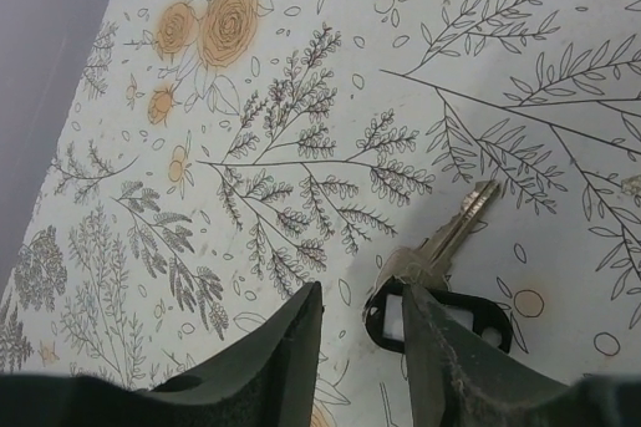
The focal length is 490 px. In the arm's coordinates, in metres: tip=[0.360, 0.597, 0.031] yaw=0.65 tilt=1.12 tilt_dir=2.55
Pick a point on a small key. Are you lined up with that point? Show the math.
Small key: at (426, 264)
Going straight down, the gripper lands at: (390, 295)
Error right in the image ≈ 0.014 m
Error up in the image ≈ 0.010 m
Image right, in the arm's axes = (cos(yaw), sin(yaw)) = (cos(0.65), sin(0.65)) = (0.796, 0.605)
Image up, in the arm's axes = (-sin(yaw), cos(yaw)) = (-0.605, 0.796)
Move = error right · image right + error up · image up = 0.014 · (0.796, 0.605) + 0.010 · (-0.605, 0.796) = (0.005, 0.016) m
New position = tip + move = (0.360, 0.597) + (0.005, 0.016) = (0.365, 0.613) m
Length of the move = √(0.005² + 0.016²) = 0.017 m
Lined up (within 0.02 m)? 0.017 < 0.02, so yes
